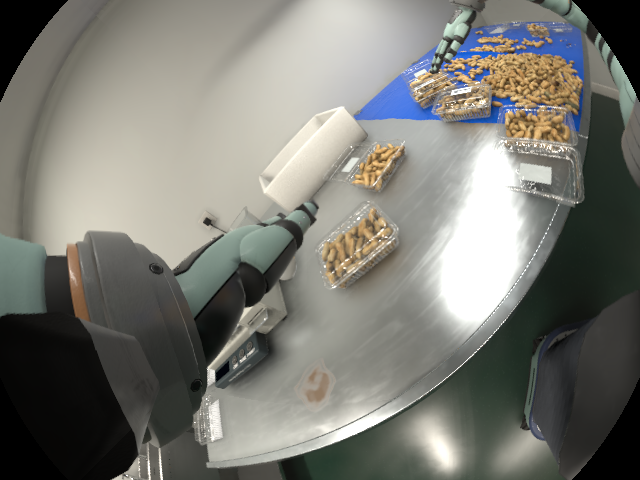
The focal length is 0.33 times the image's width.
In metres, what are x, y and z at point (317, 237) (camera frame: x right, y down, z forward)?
(-0.007, -0.007, 0.578)

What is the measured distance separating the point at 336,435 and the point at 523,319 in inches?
37.44

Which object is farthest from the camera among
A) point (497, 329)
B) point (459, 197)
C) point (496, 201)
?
point (459, 197)

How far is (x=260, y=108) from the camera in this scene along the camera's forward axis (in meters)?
0.861

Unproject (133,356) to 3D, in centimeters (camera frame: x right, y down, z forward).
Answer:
(-2.5, 1.6, 1.7)

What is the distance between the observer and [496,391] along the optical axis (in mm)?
493

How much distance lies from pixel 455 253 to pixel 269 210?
0.900m

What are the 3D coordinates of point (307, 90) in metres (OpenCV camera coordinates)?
(-0.064, -0.761, 0.880)

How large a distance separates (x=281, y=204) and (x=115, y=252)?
70.2cm

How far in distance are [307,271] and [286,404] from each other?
323 mm

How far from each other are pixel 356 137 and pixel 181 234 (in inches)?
40.81

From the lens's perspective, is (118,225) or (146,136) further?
(118,225)

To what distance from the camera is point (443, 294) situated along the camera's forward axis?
26.0 cm

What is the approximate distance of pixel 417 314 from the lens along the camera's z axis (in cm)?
27.3

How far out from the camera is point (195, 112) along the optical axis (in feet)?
2.495

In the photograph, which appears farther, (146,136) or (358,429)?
(146,136)

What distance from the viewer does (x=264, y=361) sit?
0.449 metres

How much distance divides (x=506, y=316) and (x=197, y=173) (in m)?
1.205

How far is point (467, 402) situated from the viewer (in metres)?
0.558

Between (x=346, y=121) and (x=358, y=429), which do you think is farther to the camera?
(x=346, y=121)

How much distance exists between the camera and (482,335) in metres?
0.180

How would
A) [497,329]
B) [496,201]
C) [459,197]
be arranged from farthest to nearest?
1. [459,197]
2. [496,201]
3. [497,329]

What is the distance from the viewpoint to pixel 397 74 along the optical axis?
93.8cm
